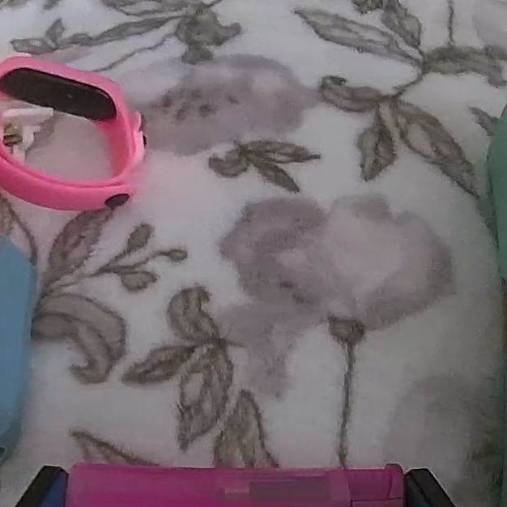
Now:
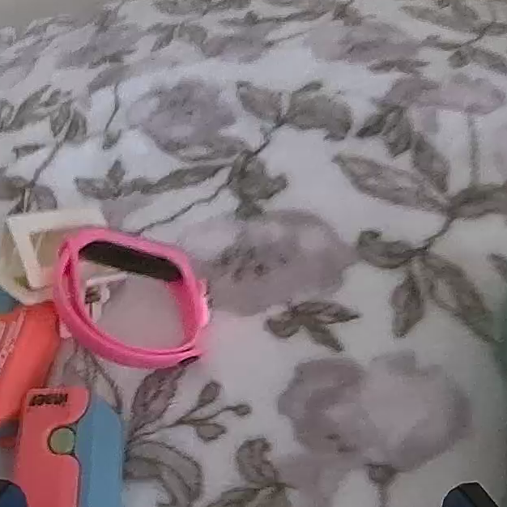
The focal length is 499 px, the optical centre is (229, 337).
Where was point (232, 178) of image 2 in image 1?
[180, 27]
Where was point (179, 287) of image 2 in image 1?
[111, 124]
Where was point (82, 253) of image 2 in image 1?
[1, 84]
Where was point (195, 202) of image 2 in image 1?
[138, 50]
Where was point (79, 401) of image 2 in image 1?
out of view
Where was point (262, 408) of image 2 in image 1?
[201, 252]
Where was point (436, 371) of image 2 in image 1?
[411, 218]
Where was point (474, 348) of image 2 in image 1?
[454, 199]
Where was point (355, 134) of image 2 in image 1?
out of view
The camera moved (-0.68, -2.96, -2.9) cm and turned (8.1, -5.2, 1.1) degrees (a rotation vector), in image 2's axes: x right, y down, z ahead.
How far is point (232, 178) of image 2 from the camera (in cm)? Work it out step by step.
In image 1: (180, 27)
Lens distortion: too large to triangulate
Estimated depth ≈ 23.3 cm
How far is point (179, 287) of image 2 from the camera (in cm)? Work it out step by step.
In image 1: (111, 124)
Lens distortion: too large to triangulate
Estimated depth ≈ 19.7 cm
